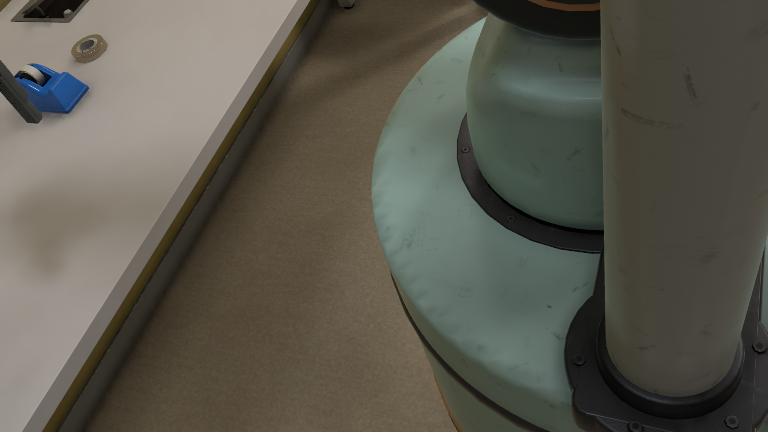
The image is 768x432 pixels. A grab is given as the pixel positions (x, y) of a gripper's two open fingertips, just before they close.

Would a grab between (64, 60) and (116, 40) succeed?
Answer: Yes

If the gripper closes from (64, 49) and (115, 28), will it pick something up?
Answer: No

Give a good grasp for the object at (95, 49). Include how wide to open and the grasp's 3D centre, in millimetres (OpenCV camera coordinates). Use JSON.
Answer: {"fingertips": [[68, 63], [111, 38]], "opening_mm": 76, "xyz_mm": [-459, -258, 1109]}

